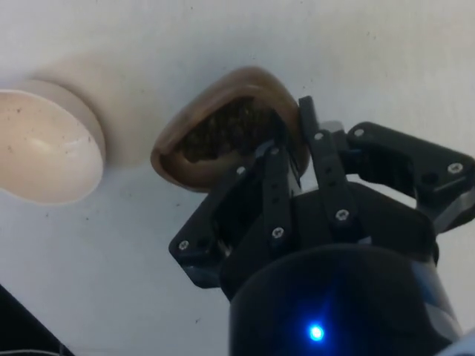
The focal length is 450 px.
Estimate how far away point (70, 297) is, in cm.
61.1
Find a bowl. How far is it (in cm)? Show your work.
Position in the image: (45, 144)
Endpoints: (53, 83), (53, 204)
Apparent span = 204 - 83 = 121 px
Actual span ~ 11.0 cm
Depth = focal length * actual span / apparent span = 450 * 11.0 / 121 = 40.9 cm
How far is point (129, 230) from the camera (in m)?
0.52
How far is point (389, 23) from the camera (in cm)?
34.3
